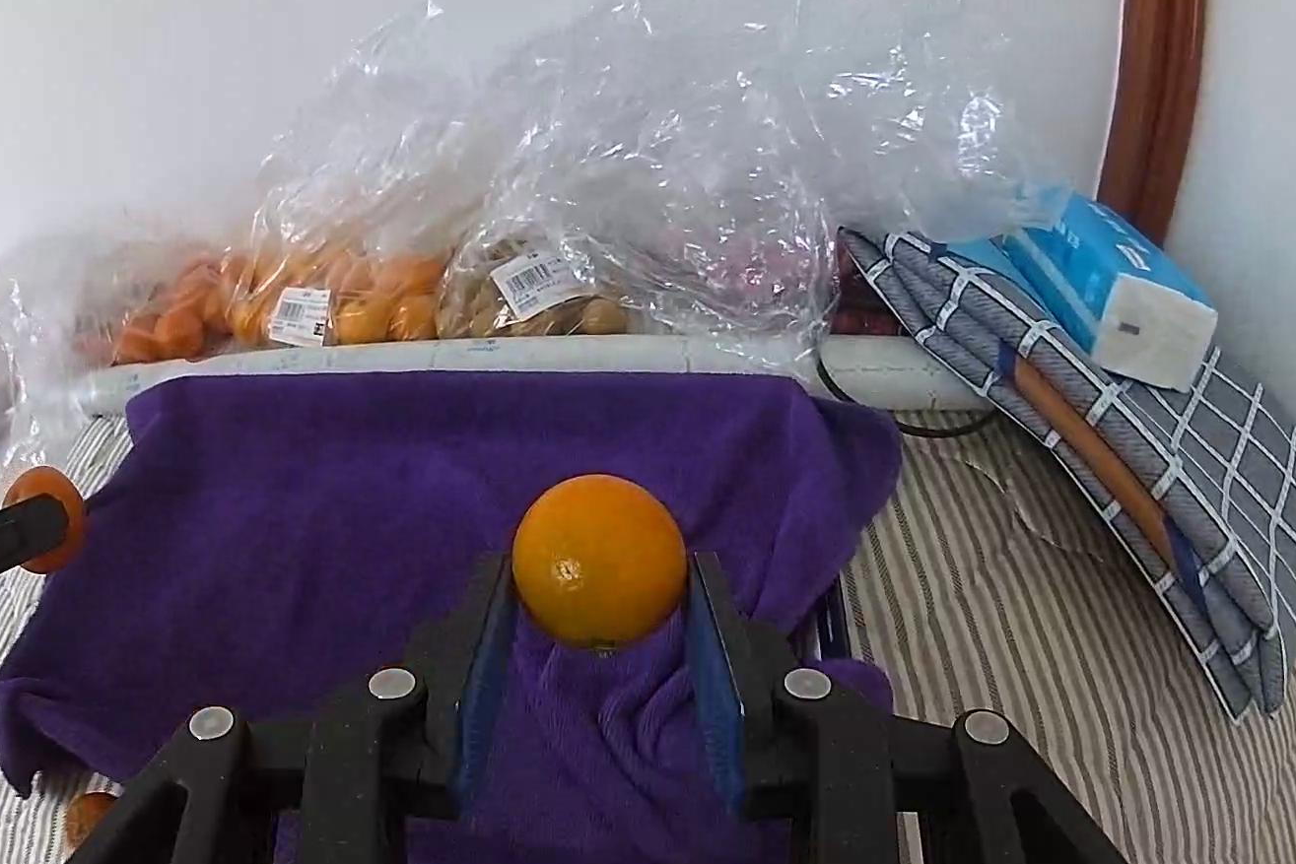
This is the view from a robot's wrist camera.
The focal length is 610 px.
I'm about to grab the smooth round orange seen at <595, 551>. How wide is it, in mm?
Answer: ~33 millimetres
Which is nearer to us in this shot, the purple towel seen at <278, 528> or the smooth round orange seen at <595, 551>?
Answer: The smooth round orange
